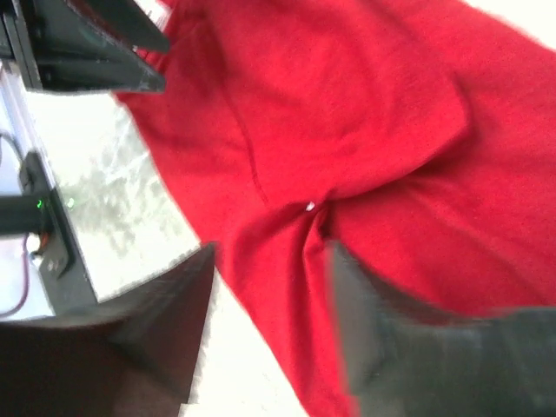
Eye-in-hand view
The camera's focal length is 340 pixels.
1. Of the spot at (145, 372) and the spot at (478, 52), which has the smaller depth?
the spot at (145, 372)
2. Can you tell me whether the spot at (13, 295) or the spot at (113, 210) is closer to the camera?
the spot at (113, 210)
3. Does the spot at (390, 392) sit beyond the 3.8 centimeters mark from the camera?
yes
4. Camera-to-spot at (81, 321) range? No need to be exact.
6 centimeters
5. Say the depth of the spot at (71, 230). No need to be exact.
47 centimeters
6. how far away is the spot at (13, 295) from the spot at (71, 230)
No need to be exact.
25 centimeters
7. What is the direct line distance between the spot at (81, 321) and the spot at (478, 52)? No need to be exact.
20 centimeters
